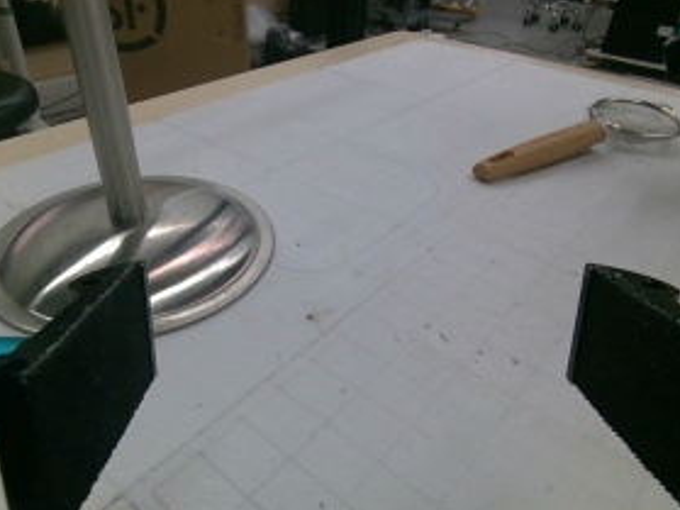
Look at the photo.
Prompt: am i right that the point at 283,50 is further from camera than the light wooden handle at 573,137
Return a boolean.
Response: true

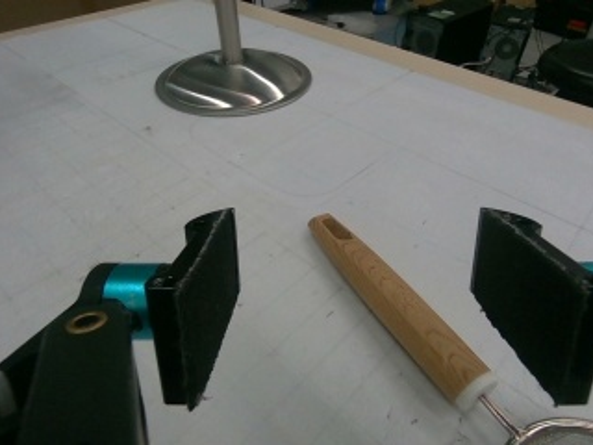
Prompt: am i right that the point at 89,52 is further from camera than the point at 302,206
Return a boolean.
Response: true

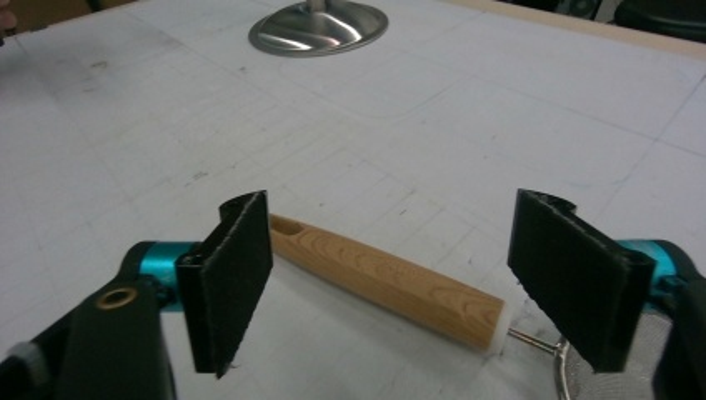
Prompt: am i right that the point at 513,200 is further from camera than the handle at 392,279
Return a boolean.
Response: true

